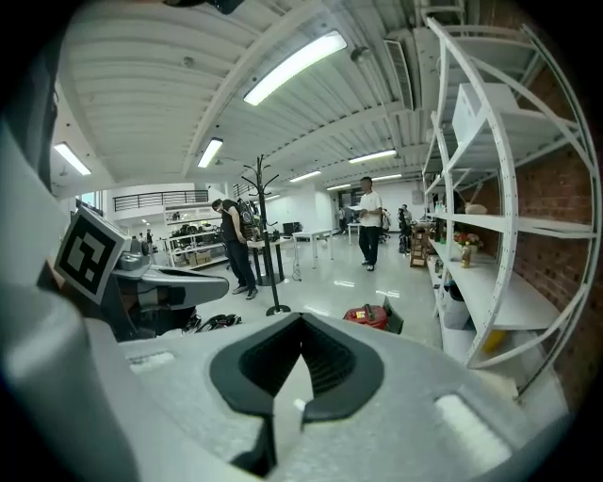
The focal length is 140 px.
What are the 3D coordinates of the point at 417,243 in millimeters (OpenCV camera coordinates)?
(2389, 15, 2494)

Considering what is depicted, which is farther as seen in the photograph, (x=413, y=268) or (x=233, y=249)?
(x=413, y=268)

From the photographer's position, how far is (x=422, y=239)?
2.422m

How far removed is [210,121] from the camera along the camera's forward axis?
1.470m

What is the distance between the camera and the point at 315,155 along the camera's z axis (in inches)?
145.60

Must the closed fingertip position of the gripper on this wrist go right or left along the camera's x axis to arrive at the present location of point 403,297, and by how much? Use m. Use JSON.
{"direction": "right", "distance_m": 1.272}

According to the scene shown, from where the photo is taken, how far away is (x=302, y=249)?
491.1 centimetres

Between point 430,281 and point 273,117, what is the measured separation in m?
3.692

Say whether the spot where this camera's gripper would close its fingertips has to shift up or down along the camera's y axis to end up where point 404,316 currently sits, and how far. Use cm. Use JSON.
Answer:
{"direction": "down", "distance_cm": 71.6}

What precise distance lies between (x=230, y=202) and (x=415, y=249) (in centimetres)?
354.7

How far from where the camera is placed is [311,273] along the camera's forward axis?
272.8 centimetres

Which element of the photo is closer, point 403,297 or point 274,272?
point 403,297

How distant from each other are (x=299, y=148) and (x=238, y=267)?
2.814m

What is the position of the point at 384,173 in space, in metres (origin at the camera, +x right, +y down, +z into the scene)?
(3.273, -2.759, 4.911)

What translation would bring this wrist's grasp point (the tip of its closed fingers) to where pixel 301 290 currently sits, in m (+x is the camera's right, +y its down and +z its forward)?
(-0.021, 0.671, 1.982)

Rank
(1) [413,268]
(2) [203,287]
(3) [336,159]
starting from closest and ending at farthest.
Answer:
(2) [203,287] < (1) [413,268] < (3) [336,159]

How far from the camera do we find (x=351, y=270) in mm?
2625

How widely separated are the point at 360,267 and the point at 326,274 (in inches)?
28.75

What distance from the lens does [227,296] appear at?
2002 mm

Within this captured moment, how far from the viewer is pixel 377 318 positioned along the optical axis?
2.436 feet

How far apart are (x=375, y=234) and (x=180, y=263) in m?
4.824

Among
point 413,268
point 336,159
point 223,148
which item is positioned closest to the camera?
point 413,268

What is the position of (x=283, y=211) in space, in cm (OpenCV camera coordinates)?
(-78.2, -124.0, 553.3)

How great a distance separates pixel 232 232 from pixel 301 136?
2536 mm

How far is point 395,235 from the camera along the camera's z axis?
5.377m

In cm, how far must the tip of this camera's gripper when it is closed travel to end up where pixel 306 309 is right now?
167.7

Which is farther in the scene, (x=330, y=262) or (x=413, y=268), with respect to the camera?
(x=330, y=262)
